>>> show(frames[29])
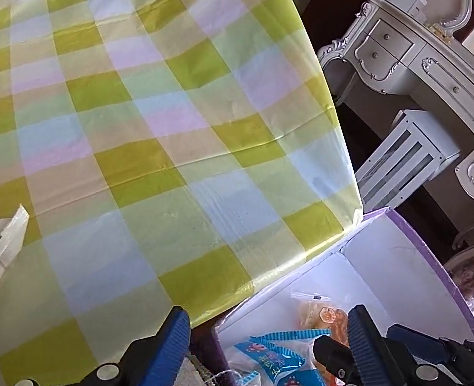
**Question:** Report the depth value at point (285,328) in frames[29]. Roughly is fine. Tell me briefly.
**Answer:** The depth is 33 centimeters.

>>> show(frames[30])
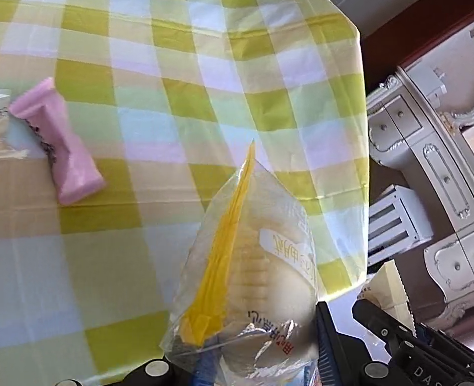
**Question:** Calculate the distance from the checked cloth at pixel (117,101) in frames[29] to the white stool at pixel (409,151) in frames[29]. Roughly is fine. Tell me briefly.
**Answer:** Roughly 107 centimeters.

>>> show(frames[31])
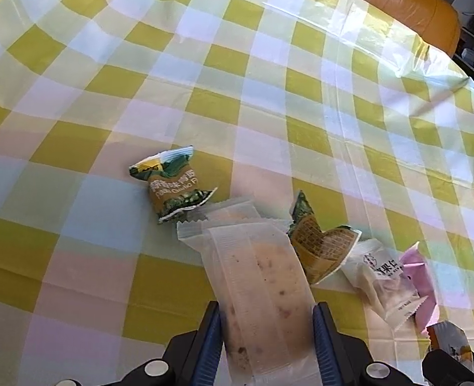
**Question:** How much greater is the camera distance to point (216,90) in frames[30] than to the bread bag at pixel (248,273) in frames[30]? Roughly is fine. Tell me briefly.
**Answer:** 25 centimeters farther.

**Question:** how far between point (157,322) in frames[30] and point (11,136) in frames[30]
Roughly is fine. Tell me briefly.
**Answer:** Approximately 16 centimeters.

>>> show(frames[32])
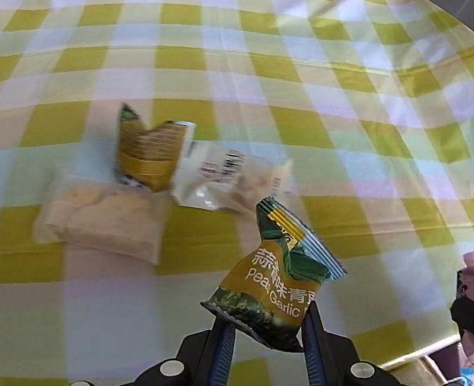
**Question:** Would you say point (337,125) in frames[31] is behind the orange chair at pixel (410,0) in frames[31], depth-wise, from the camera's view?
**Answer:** No

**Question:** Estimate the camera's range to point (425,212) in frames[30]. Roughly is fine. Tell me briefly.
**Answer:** About 124 centimeters from the camera.

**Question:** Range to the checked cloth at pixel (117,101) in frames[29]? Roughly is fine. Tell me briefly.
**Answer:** About 27 centimeters.

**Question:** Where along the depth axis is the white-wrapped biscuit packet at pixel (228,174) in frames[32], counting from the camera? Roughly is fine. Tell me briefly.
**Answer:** About 21 centimeters from the camera.

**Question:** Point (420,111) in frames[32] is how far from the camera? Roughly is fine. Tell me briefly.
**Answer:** Looks like 37 centimeters.

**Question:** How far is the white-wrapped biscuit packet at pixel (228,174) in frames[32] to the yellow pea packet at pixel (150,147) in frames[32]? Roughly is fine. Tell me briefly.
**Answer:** I'd say 6 centimeters.

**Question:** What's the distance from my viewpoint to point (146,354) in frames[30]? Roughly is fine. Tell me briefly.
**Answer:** 15 centimeters from the camera.

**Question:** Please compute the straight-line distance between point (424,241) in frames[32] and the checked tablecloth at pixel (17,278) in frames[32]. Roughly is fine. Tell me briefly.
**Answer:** I'd say 32 centimeters.

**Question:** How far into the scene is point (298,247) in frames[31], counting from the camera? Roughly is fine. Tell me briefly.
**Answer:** Close to 19 centimeters.

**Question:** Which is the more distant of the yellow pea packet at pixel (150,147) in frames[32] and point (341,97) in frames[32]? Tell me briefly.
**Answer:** Point (341,97) in frames[32] is more distant.

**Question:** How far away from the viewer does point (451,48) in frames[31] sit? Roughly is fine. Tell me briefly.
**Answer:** 118 centimeters from the camera.

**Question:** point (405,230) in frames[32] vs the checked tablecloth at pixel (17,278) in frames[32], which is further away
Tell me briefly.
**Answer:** Point (405,230) in frames[32] is the more distant one.

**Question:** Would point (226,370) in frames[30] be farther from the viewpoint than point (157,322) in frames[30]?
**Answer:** No

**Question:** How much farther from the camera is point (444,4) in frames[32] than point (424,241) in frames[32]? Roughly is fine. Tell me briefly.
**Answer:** Point (444,4) in frames[32] is farther by 121 centimeters.

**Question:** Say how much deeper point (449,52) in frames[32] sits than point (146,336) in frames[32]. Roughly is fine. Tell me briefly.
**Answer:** Estimated 21 centimeters.

